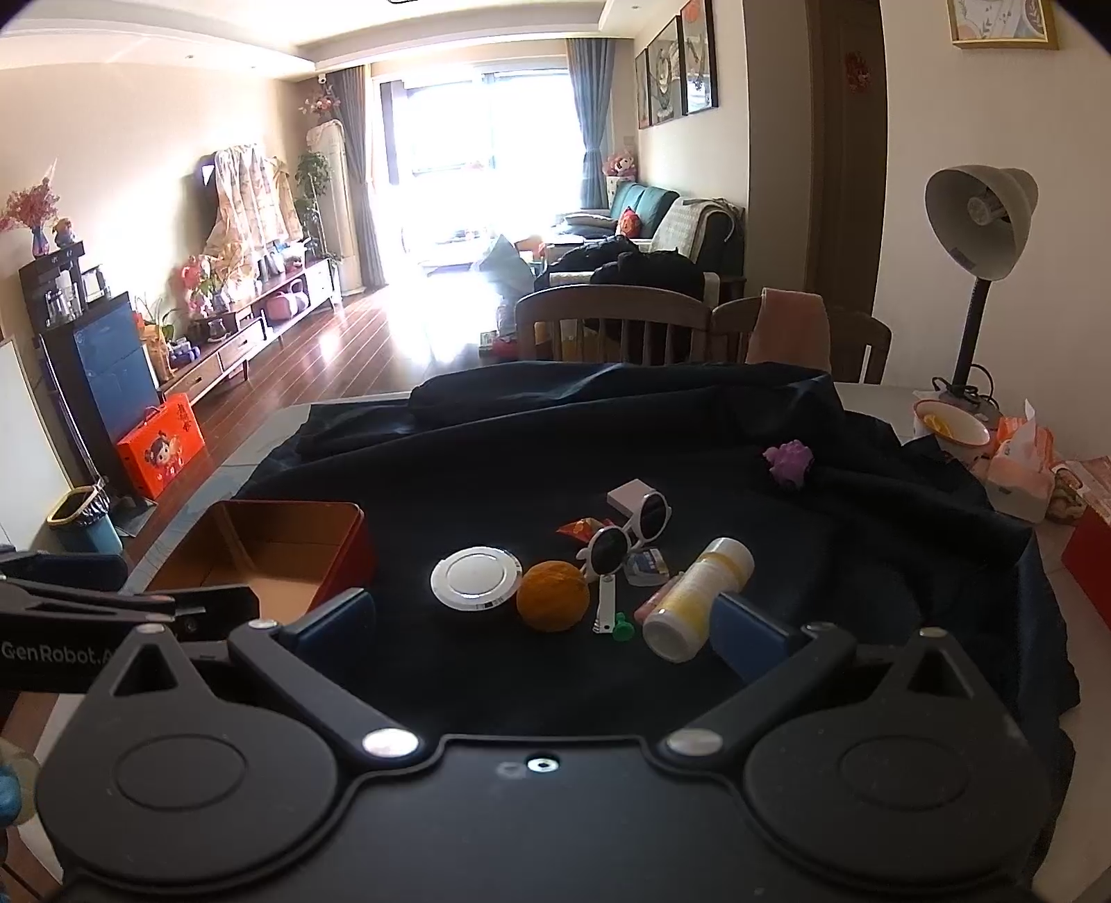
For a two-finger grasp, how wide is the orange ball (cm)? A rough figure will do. About 5 centimeters.
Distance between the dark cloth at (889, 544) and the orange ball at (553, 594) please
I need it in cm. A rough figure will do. About 32 centimeters.
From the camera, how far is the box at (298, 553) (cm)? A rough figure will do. About 46 centimeters.
